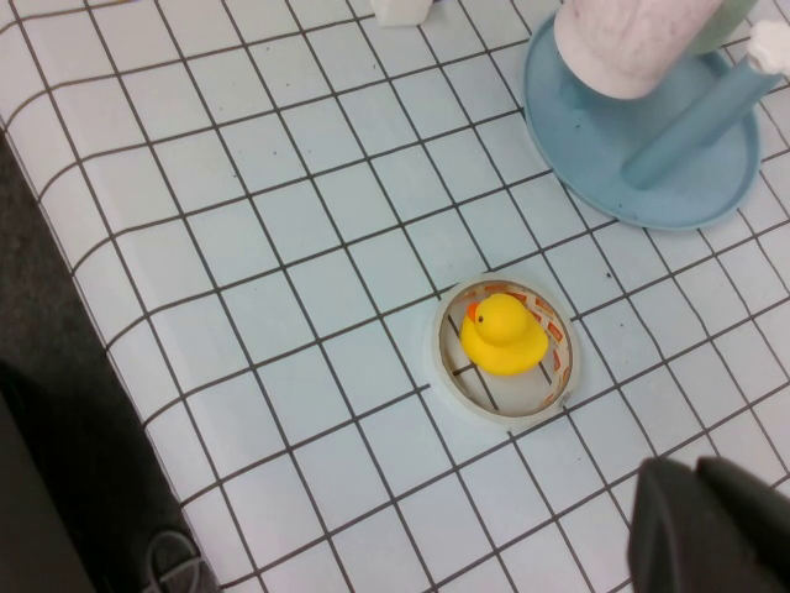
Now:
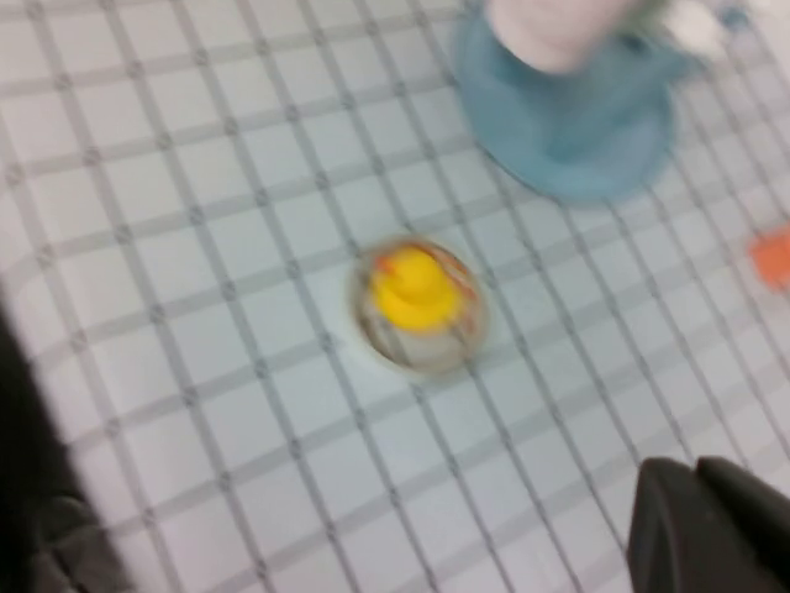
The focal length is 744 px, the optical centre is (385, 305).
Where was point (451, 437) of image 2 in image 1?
[546, 483]
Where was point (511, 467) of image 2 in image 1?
[610, 512]
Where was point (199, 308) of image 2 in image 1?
[292, 359]
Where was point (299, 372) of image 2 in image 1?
[390, 419]
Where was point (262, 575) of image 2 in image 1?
out of view
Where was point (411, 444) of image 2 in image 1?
[505, 490]
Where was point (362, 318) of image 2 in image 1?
[450, 362]
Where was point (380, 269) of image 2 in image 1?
[467, 313]
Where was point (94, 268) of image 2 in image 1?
[194, 324]
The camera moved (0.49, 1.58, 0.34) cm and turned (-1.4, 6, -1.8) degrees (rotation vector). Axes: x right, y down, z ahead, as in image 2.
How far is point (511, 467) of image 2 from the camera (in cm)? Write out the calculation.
Match in image 1: (610, 512)
Lens distortion: small
Without the rotation = (610, 512) rotated by (1.4, -6, 1.8) degrees = (520, 493)
Parallax in y = 493 - 467 = 26 px
Pixels from centre = 493 - 305 = 188 px
Depth = (focal length × move down - pixels from centre × move ahead) / parallax = (744 × 1.58 - 188 × 0.34) / 26 = (1175.52 - 63.92) / 26 = 1111.6 / 26 = 42.8 cm
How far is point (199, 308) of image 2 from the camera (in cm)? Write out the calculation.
Match in image 1: (292, 359)
Lens distortion: small
Without the rotation = (292, 359) rotated by (1.4, -6, 1.8) degrees = (210, 337)
Parallax in y = 337 - 308 = 29 px
Pixels from centre = 337 - 305 = 32 px
Depth = (focal length × move down - pixels from centre × move ahead) / parallax = (744 × 1.58 - 32 × 0.34) / 29 = (1175.52 - 10.88) / 29 = 1164.64 / 29 = 40.2 cm
